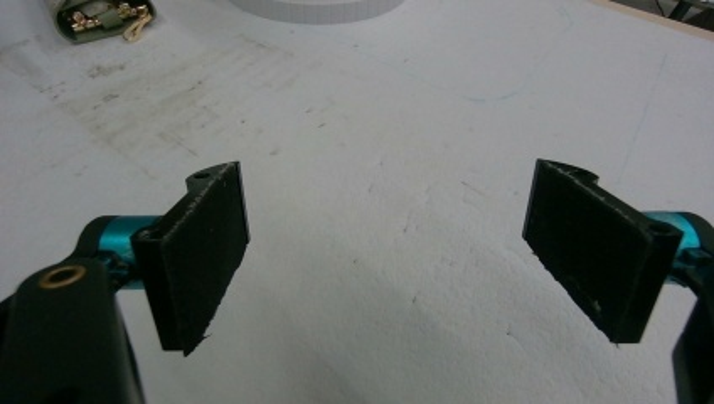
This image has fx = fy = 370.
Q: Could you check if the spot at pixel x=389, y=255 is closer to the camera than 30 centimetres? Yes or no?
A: Yes.
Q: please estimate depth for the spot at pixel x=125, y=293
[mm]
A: Approx. 135 millimetres.
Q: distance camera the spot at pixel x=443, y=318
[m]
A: Approx. 0.139 metres.
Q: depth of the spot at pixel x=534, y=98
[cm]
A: Approx. 22.8 centimetres.
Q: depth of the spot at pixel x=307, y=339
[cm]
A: Approx. 13.3 centimetres.
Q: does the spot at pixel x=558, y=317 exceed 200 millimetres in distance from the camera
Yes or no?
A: No.
